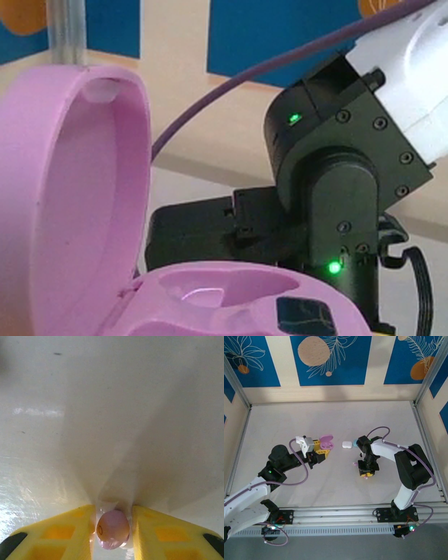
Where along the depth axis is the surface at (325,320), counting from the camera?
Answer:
8.2 centimeters.
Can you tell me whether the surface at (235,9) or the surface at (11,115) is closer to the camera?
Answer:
The surface at (11,115).
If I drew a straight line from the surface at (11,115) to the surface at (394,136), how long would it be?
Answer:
21.6 centimeters.
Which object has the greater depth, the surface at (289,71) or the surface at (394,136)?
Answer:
The surface at (289,71).
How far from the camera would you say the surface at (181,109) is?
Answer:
84.5 centimeters.
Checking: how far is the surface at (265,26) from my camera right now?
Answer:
74.2 centimeters.
